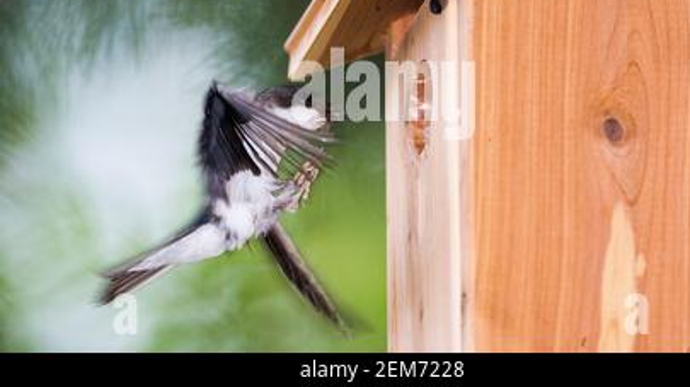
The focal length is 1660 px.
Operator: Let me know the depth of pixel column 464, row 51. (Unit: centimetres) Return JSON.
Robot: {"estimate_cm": 54.1}
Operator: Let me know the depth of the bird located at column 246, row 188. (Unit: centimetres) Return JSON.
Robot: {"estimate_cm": 73.4}
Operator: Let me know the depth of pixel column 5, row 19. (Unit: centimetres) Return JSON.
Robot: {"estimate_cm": 72.3}
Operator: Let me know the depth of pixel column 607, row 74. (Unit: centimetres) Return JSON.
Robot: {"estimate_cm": 54.6}
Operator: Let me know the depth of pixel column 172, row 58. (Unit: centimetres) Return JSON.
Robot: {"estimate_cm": 72.9}
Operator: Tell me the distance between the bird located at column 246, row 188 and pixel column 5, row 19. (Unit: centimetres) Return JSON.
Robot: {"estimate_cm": 12.8}
